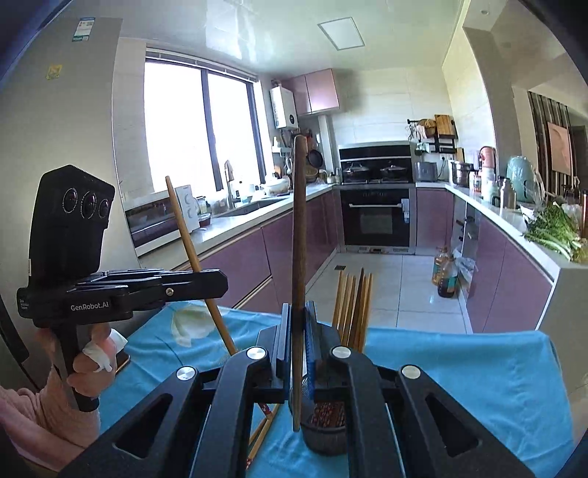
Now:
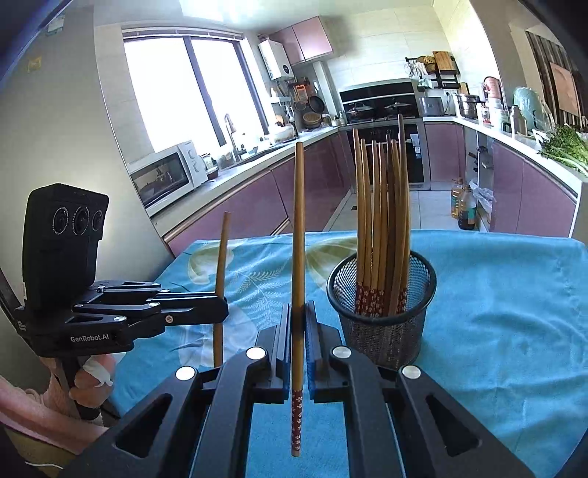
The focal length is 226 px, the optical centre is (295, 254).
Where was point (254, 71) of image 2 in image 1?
[261, 117]
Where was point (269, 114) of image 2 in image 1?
[268, 163]
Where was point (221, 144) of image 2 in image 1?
[217, 189]
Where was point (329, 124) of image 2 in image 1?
[324, 181]
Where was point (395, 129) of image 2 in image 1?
[387, 192]
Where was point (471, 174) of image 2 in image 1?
[456, 242]
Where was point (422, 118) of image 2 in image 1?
[414, 184]
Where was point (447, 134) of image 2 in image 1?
[438, 200]
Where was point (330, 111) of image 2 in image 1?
[327, 168]
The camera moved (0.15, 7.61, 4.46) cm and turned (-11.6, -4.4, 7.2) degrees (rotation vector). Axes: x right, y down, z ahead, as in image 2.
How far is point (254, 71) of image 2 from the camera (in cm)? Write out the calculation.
In image 1: (261, 117)
Lens distortion: too large to triangulate
Depth by eye ≈ 182.6 cm
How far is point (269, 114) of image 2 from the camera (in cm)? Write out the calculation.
In image 1: (268, 163)
Lens distortion: too large to triangulate
Depth by eye ≈ 211.2 cm
